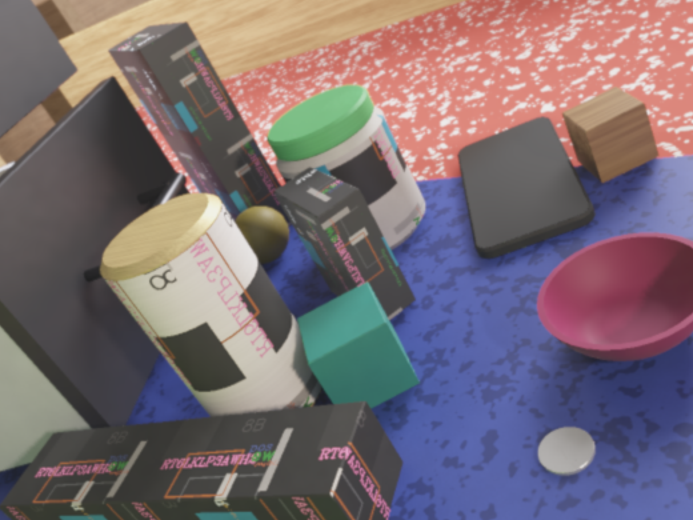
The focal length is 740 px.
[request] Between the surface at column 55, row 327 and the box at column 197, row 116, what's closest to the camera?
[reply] The surface at column 55, row 327.
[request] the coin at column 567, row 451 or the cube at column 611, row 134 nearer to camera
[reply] The coin.
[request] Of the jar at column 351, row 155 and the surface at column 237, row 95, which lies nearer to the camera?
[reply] The jar at column 351, row 155.
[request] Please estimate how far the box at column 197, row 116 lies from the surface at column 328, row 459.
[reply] Approx. 12.3 inches.
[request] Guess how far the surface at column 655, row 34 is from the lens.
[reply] Approx. 22.8 inches.
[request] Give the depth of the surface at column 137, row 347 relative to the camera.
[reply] Approx. 18.7 inches.
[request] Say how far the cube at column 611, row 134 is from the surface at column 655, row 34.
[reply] Approx. 8.2 inches.
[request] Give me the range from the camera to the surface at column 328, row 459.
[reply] Approx. 11.6 inches.
